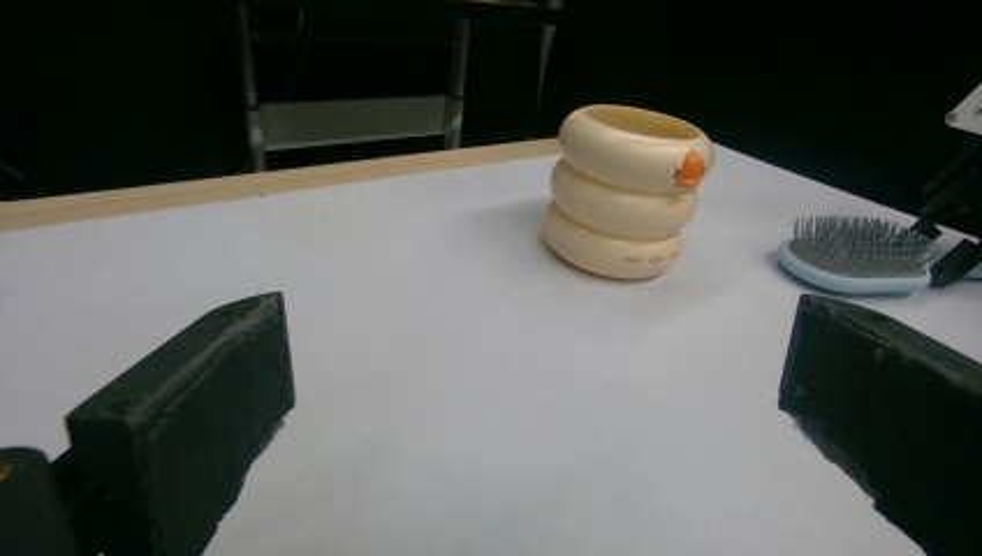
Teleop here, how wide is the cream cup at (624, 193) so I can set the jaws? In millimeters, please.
I'd put it at 96 millimeters.
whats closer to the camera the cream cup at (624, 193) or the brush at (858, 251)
The cream cup sits closer.
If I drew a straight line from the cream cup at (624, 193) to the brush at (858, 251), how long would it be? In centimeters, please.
Around 21.9 centimeters, point to point.
